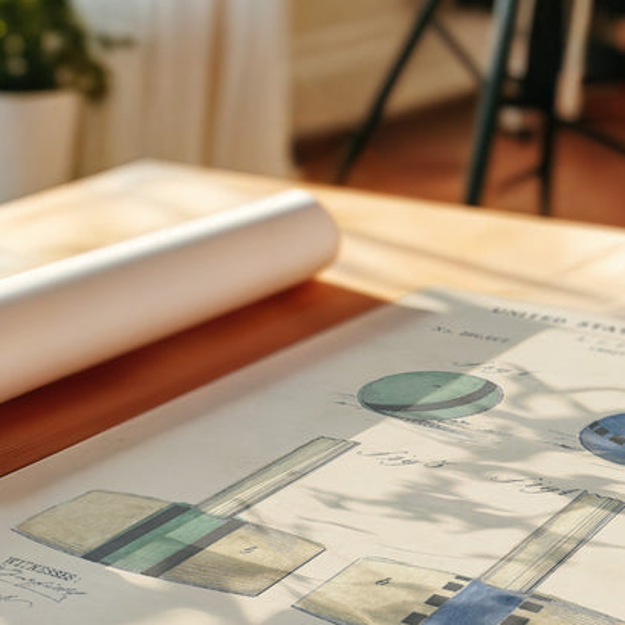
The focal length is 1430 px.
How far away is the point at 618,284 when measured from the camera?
112 cm

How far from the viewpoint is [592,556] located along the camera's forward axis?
0.66 metres

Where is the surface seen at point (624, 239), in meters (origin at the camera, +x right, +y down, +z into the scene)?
(0.27, -0.06, 1.26)

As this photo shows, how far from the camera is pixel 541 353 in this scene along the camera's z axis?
95 cm

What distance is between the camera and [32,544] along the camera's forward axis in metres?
0.69

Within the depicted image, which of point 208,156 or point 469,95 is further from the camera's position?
point 469,95

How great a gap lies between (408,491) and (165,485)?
5.1 inches

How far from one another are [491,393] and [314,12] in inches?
124

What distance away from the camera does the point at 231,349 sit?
0.99 meters

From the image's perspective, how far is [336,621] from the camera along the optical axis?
606 millimetres

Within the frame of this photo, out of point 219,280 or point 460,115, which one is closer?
point 219,280

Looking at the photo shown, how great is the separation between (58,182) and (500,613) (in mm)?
2180

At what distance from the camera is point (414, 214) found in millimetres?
1314

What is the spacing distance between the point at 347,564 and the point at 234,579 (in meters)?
0.05

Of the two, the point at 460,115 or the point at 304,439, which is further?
the point at 460,115

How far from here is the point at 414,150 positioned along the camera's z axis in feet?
12.6

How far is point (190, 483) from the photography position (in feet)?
2.47

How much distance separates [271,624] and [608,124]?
12.2 ft

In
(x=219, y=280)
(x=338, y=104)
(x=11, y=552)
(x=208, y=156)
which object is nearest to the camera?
(x=11, y=552)

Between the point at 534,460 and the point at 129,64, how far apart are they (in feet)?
7.53

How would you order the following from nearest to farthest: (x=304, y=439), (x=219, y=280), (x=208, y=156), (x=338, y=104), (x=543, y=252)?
1. (x=304, y=439)
2. (x=219, y=280)
3. (x=543, y=252)
4. (x=208, y=156)
5. (x=338, y=104)

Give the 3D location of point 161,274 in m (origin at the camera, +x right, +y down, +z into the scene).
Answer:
(-0.10, -0.03, 0.97)

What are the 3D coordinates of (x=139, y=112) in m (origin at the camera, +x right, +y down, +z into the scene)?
(-0.35, -0.41, 2.99)
